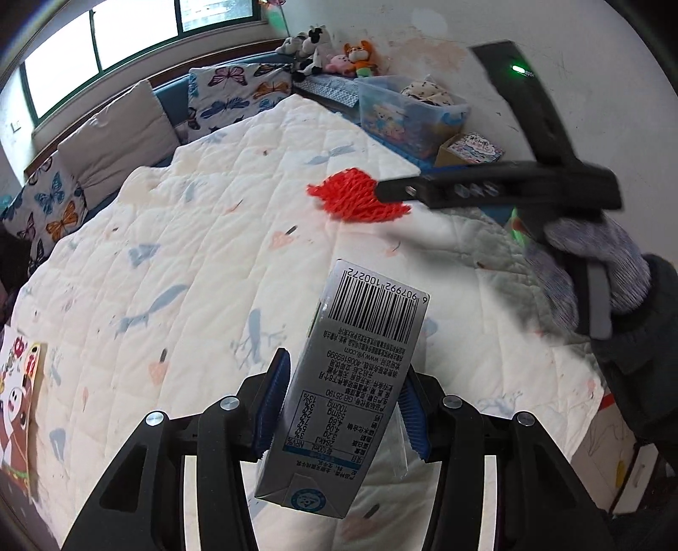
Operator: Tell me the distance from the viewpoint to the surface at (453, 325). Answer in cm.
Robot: Depth: 21.7cm.
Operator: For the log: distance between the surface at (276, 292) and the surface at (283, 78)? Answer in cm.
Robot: Best guess: 149.9cm.
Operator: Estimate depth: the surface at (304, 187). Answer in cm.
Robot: It's roughly 31.1cm from the lens.
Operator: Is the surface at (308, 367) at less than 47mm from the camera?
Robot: no
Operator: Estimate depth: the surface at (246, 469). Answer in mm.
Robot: Maybe 149mm.
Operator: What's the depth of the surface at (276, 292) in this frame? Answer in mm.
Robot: Roughly 231mm from the viewpoint.
